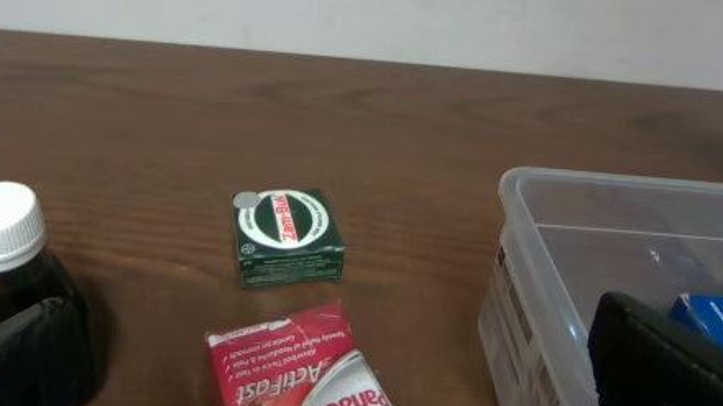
- If a robot asked for the rightmost of the red Panadol packet located at (293, 372) and the bottle located at (15, 275) picked the red Panadol packet located at (293, 372), did it make a mistake? Answer in JSON.
- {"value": "no"}
- Which side of the photo, bottom or top, should a crop start from so that the bottle located at (15, 275) disappears before the red Panadol packet located at (293, 372)? Answer in JSON.
- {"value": "top"}
- If a crop box centered on the red Panadol packet located at (293, 372) were slid until it was centered on the bottle located at (15, 275), would it slide left or right? Answer in JSON.
- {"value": "left"}
